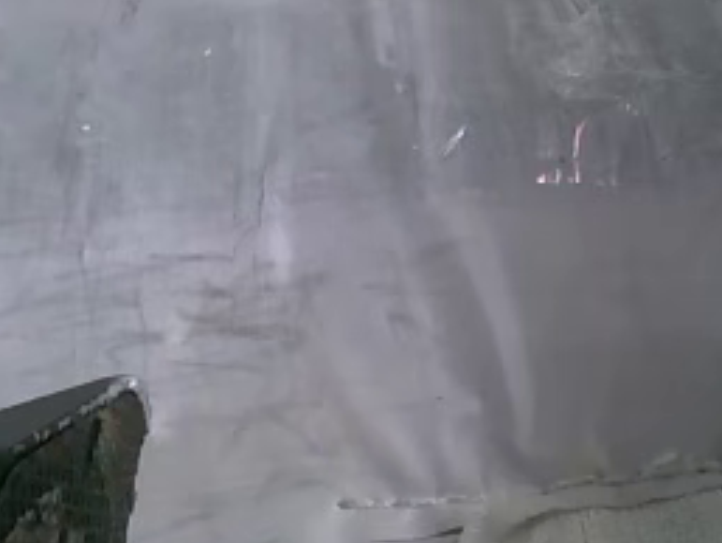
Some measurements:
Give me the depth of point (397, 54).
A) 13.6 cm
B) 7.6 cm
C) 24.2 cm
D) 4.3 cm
A
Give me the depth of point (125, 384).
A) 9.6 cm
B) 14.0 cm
A
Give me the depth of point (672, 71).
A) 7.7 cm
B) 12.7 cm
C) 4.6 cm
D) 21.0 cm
B
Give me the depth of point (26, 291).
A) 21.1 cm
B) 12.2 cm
B
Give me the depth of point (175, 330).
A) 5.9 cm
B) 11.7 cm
B
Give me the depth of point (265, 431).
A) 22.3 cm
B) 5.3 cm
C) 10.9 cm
C
